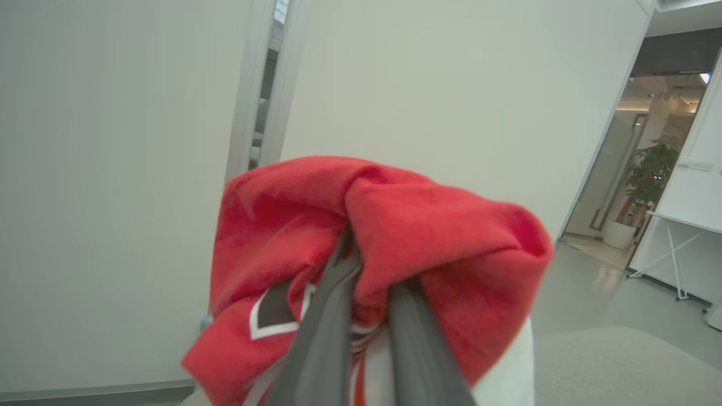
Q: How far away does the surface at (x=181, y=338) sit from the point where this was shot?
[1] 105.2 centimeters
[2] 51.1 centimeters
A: 2
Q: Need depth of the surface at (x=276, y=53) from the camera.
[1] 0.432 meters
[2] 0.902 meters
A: 1
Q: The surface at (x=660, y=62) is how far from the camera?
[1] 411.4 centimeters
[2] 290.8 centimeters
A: 2
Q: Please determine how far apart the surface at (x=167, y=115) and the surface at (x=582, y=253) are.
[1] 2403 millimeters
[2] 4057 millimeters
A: 2
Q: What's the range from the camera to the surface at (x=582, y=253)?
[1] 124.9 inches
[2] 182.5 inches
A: 1
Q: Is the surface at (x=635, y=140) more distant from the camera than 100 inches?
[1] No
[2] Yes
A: 2
